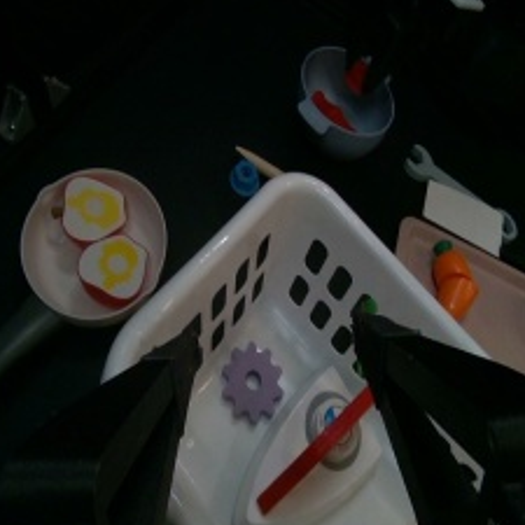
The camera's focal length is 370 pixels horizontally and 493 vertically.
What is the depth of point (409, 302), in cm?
24.2
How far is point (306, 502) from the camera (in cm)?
25.0
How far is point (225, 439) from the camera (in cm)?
28.6
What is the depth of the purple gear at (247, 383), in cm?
30.2
